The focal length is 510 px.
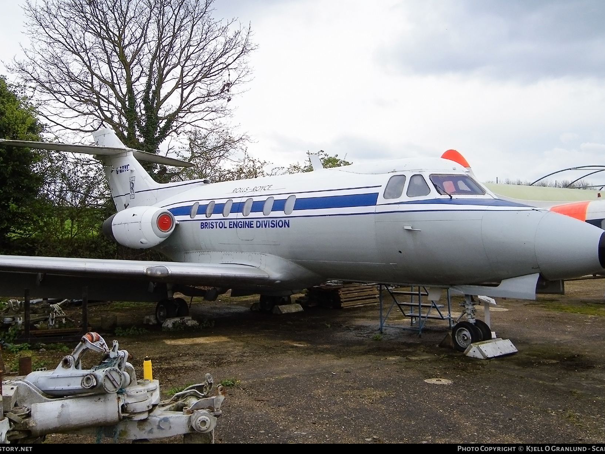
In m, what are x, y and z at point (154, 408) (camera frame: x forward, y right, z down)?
(3.86, -1.11, 1.36)

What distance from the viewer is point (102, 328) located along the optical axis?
1115 cm

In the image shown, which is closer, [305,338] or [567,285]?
[305,338]

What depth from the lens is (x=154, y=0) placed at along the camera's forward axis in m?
23.3

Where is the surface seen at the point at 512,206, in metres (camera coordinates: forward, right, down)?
(7.44, 3.07, -0.30)

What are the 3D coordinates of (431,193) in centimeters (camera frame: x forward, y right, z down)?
(804, 204, -53)

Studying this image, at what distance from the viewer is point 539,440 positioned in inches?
180

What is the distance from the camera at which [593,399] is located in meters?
5.79

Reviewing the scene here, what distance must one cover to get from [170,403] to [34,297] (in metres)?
7.56

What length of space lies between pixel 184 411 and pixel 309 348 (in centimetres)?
523

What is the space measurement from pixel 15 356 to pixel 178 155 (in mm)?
15439

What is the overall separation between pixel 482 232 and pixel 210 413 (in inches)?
196

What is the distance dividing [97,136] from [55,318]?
6.39 m

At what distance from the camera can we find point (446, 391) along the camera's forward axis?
6.16 metres

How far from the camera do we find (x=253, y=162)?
2527cm

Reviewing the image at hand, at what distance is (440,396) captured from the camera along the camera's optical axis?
597 centimetres

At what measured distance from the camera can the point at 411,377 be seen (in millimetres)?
6825

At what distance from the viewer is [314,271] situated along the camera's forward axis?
32.4 feet

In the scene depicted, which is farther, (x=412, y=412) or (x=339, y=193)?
(x=339, y=193)

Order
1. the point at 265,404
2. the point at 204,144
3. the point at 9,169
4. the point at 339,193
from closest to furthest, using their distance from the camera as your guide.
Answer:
the point at 265,404 < the point at 339,193 < the point at 9,169 < the point at 204,144

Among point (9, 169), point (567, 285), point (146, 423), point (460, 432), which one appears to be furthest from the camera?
point (567, 285)

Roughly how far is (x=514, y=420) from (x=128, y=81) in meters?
21.8

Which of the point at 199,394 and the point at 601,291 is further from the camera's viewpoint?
the point at 601,291
